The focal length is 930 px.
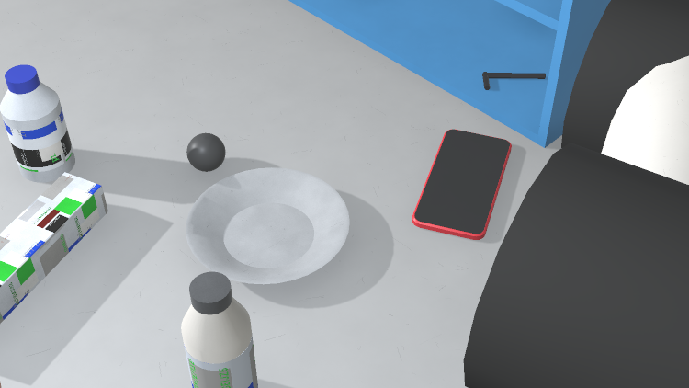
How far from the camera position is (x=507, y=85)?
3.487ft

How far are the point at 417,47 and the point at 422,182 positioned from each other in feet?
0.742

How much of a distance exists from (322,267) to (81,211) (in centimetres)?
23.6

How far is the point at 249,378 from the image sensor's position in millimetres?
729

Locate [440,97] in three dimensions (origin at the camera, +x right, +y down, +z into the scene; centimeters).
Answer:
(10.9, -10.9, 106.4)

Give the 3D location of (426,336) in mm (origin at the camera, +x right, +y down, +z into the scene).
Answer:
(72, 125, 817)

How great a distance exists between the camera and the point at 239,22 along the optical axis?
3.861 ft

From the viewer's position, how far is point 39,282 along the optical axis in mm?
862

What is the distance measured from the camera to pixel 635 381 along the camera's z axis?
296mm

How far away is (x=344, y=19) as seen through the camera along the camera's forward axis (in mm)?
1161

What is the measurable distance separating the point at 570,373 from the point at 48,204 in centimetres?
68.1

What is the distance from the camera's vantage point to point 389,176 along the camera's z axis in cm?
96.8

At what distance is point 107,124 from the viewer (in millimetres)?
1031

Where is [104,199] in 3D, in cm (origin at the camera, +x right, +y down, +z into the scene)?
(-23.6, 0.6, 91.8)

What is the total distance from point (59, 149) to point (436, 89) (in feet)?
1.385

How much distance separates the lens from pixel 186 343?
0.693 metres

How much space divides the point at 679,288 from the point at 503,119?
74.2cm
